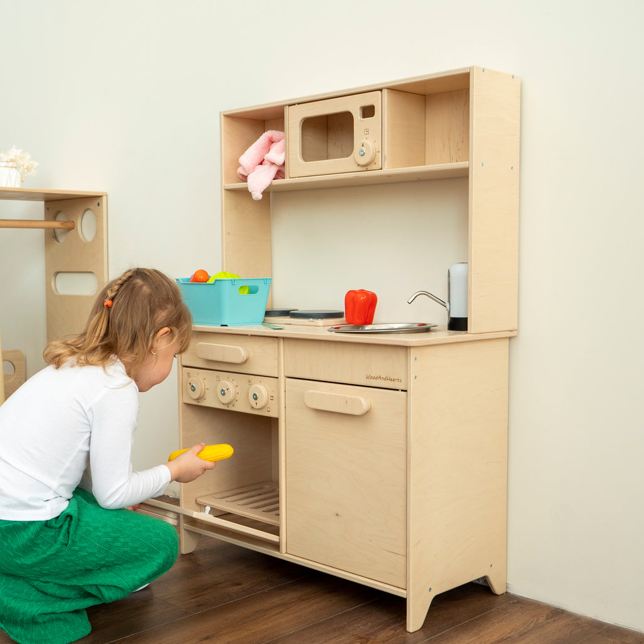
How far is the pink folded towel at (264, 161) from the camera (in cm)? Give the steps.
Opposite edges: (262, 134), (262, 198)
Real span ≈ 18.9 cm
Span in the image = 198 - 134 = 64 px
Focal length ≈ 830 px
Depth = focal length · real span / span in the image = 830 · 18.9 / 64 = 245.1 cm
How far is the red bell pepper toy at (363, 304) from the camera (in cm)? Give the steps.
Opposite edges: (361, 289), (361, 324)
Real span ≈ 9.4 cm
Span in the image = 324 - 289 = 35 px
Depth = focal length · real span / span in the image = 830 · 9.4 / 35 = 222.9 cm
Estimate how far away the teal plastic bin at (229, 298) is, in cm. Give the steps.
Opposite edges: (175, 281), (271, 281)
Real span ≈ 27.5 cm
Span in the image = 271 - 175 = 96 px
Depth = focal length · real span / span in the image = 830 · 27.5 / 96 = 237.8 cm
